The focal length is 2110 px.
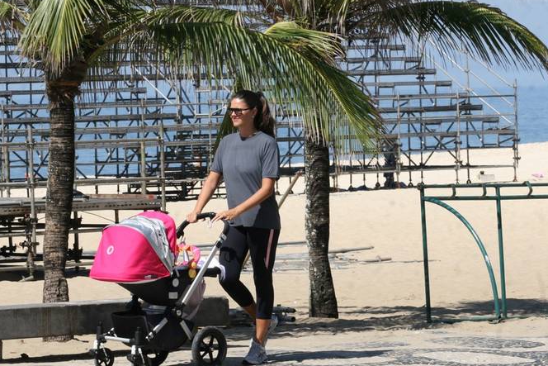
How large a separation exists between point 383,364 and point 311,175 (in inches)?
328

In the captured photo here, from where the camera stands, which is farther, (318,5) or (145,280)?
(318,5)

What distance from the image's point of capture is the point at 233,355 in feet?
50.5

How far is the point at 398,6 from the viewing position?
70.2 feet

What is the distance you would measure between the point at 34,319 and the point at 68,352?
2142 millimetres

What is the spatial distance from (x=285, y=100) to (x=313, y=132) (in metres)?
0.44

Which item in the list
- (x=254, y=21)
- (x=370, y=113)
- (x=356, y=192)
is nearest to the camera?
(x=370, y=113)

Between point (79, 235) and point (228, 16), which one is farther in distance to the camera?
point (79, 235)

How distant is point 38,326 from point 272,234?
291 cm

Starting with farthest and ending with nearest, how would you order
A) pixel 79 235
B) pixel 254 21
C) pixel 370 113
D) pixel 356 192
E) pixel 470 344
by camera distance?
pixel 356 192, pixel 79 235, pixel 254 21, pixel 370 113, pixel 470 344

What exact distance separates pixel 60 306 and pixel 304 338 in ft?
10.8

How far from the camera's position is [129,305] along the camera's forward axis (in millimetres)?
13736

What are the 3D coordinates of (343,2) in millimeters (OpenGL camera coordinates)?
(696, 1803, -21053)

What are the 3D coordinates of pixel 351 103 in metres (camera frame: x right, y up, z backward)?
(0.67, 0.69, -18.39)

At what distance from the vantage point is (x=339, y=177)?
72730 mm

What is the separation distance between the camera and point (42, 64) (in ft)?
61.2

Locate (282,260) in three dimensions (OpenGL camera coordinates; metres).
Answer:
(0.13, -1.20, -32.69)

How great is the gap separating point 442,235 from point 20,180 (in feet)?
98.5

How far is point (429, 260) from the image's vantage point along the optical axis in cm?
3259

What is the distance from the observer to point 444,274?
1179 inches

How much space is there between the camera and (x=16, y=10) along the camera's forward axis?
1850 cm

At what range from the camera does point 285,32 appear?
61.3 ft
